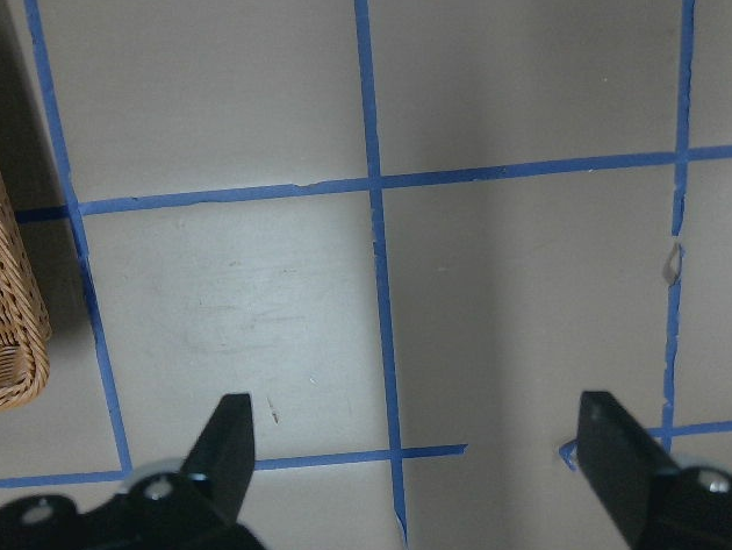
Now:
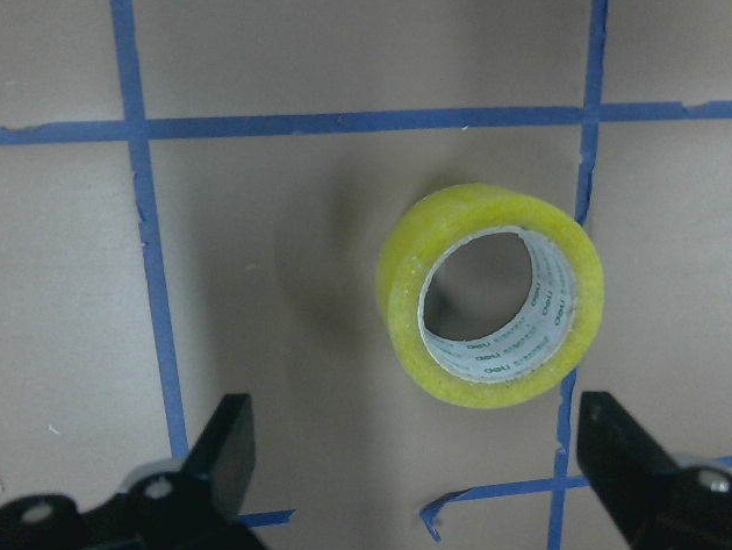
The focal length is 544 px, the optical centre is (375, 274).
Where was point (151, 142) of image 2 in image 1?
[383, 190]
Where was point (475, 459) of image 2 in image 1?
hidden
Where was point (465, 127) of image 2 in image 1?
[591, 169]
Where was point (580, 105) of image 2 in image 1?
[673, 150]
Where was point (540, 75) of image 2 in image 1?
[643, 132]
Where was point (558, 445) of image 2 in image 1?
[665, 401]
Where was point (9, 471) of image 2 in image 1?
[281, 408]
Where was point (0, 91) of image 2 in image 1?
[298, 164]
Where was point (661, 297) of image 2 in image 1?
out of view
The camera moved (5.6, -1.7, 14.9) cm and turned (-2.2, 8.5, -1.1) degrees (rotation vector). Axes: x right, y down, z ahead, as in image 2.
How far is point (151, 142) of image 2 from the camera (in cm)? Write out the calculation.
Match in image 1: (383, 190)
Lens distortion: small
With the camera's turn undone = (383, 190) rotated by (2.2, -8.5, 1.1) degrees = (303, 167)
Parallax in x = 303 - 151 = 152 px
Pixels from centre = 303 - 375 = -72 px
Depth = (focal length * move right - pixels from centre * move ahead) / parallax = (544 * 5.6 - (-72) * 14.9) / 152 = (3046.4 - (-1072.8)) / 152 = 4119.2 / 152 = 27.1 cm
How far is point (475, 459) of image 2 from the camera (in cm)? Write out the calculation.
Match in image 1: hidden, so can't triangulate
Depth by eye: about 35.0 cm
